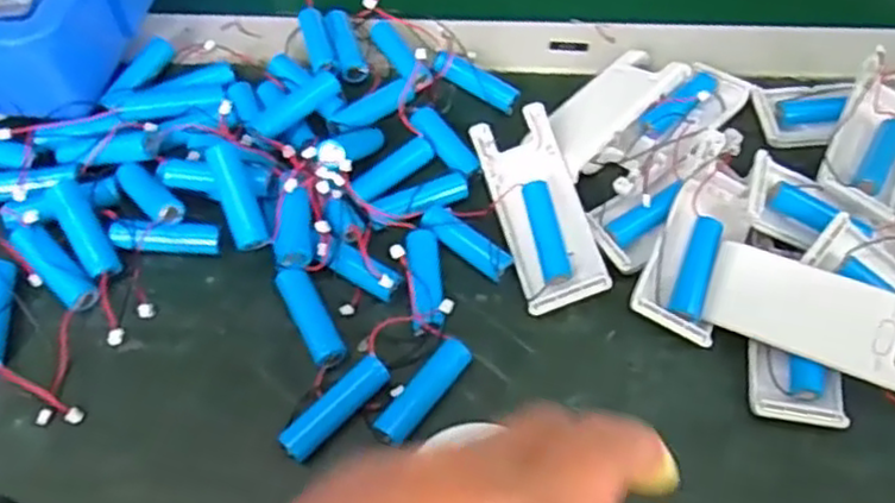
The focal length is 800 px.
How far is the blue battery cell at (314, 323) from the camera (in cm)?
35.8
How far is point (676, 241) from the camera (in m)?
0.37
